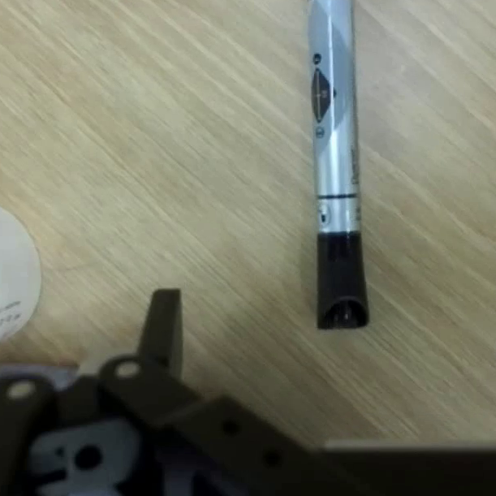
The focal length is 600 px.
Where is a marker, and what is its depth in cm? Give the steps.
Pixel: (333, 79)
Edges: (313, 144), (356, 143)
Size in pixels = √((356 - 313)² + (144 - 143)²) = 43 px
True size ≈ 1.5 cm
Distance from the camera = focal length · true size / size in pixels = 600 · 1.5 / 43 = 20.9 cm
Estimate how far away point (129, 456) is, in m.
0.117
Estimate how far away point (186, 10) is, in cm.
23.6
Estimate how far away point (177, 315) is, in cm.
14.4
